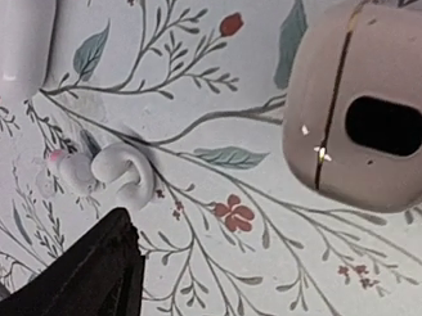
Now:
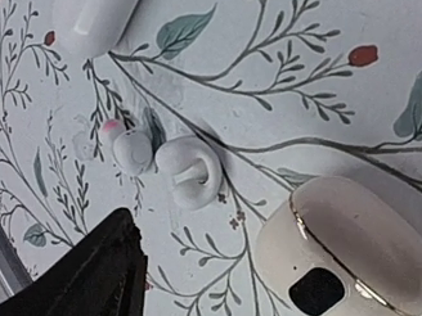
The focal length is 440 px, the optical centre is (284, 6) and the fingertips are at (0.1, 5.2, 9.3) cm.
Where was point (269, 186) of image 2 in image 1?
[192, 170]
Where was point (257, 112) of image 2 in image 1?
[163, 104]
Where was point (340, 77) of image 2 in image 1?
[218, 50]
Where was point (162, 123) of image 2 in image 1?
[97, 141]
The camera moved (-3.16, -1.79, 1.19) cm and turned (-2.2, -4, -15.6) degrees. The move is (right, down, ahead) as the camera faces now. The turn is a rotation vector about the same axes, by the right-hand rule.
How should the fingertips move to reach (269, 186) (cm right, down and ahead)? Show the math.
Same point in image 1: (192, 170)
Lens distortion: too large to triangulate
Depth ≈ 14.1 cm
Right of the camera ≈ -0.5 cm
Down from the camera ≈ 6.1 cm
From the fingertips = (right, down, depth) − fingertips = (-0.5, 6.1, 14.1) − (0.1, 5.2, 9.3) = (-0.6, 0.9, 4.8) cm
Would the fingertips close on that exact spot? no
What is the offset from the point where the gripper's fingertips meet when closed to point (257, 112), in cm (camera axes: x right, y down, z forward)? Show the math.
Same point in image 1: (163, 104)
Lens distortion: too large to triangulate
Depth ≈ 14.6 cm
Right of the camera = (x − centre x) × depth / focal length = (257 − 284) × 14.6 / 440 = -0.9 cm
Down from the camera = (y − centre y) × depth / focal length = (112 − 6) × 14.6 / 440 = 3.5 cm
From the fingertips = (right, down, depth) − fingertips = (-0.9, 3.5, 14.6) − (0.1, 5.2, 9.3) = (-1.0, -1.7, 5.3) cm
Would the fingertips close on that exact spot? no
